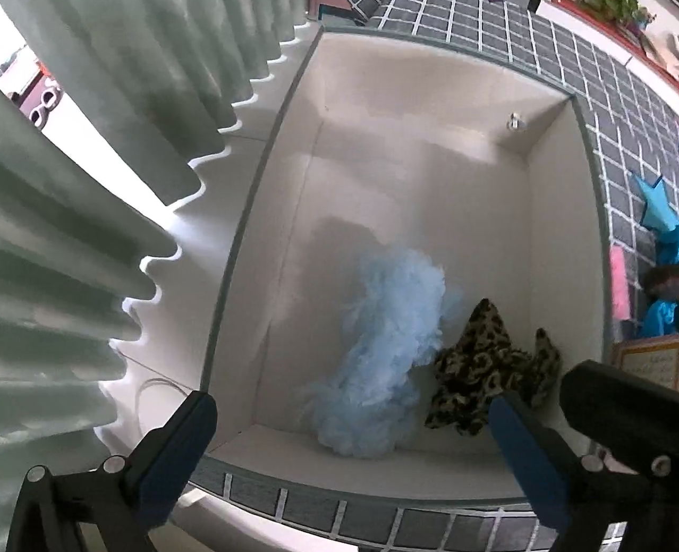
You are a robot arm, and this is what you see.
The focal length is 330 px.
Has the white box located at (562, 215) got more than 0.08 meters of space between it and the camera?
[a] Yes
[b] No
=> a
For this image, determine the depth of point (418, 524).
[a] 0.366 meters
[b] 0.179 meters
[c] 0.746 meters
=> b
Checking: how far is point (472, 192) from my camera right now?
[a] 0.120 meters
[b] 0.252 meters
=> b
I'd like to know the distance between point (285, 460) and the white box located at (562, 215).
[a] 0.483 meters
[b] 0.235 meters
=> b
